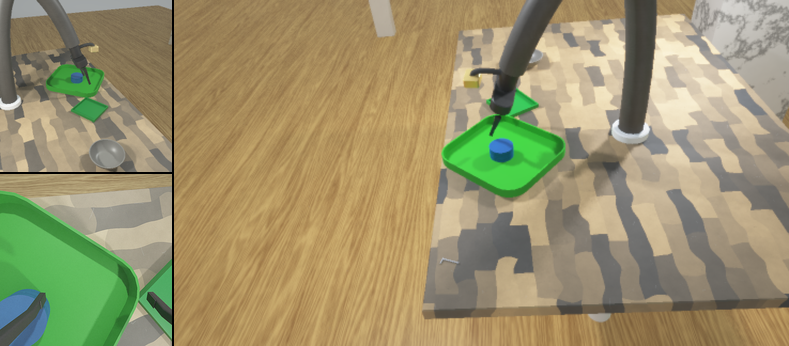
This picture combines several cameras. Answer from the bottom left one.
**More than 200 mm between the camera and the cylinder at pixel (17, 308)? Reply YES or NO.**
NO.

**More than 69 mm between the camera and the tray at pixel (66, 275)? Reply YES or NO.**
YES.

**More than 73 mm between the camera and point (116, 320)? Reply YES or NO.**
YES.

**More than 300 mm between the camera and point (123, 256)? Reply YES or NO.**
NO.

**More than 300 mm between the camera and point (154, 341)? Reply YES or NO.**
NO.

**More than 390 mm between the camera and point (109, 318)? Reply YES or NO.**
NO.

**depth check: point (171, 326) vs point (20, 240), which is farther
Answer in a sentence.**
Of the two, point (171, 326) and point (20, 240), the farther is point (171, 326).

**What's the length of the vector from the cylinder at pixel (17, 308) to the tray at pixel (66, 275)? Answer in a sentence.**
In the real scene, the cylinder at pixel (17, 308) and the tray at pixel (66, 275) are separated by 68 mm, point to point.

